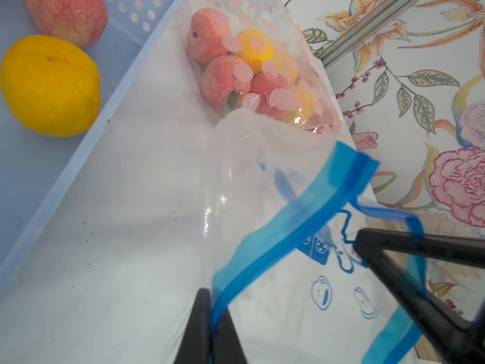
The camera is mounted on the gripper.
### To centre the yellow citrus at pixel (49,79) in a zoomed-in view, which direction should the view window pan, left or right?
left

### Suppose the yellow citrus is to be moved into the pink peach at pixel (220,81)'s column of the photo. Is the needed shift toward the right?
yes

